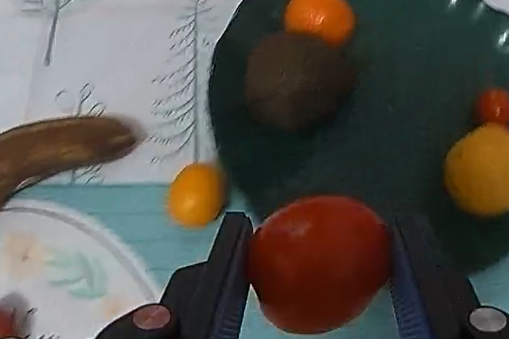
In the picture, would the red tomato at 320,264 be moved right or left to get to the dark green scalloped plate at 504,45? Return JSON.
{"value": "right"}

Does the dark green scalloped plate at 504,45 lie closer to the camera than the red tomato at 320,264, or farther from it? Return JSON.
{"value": "farther"}

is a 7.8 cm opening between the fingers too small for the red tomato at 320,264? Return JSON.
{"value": false}

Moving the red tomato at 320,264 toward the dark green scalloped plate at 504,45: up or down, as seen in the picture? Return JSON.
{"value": "up"}

